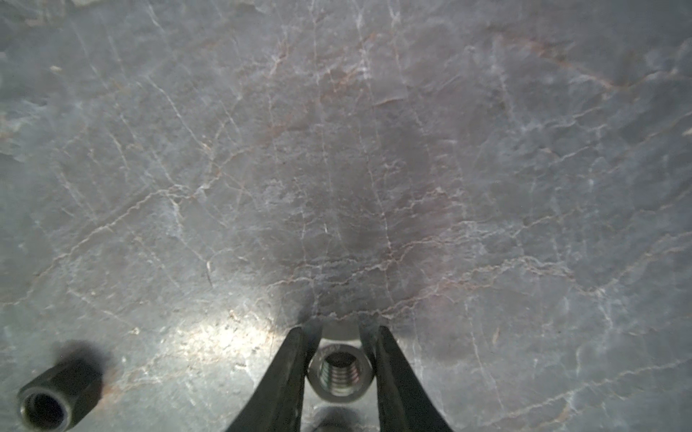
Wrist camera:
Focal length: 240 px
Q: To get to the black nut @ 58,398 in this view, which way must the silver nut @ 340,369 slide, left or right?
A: Left.
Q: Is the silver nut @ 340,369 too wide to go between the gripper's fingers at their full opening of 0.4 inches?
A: Yes.
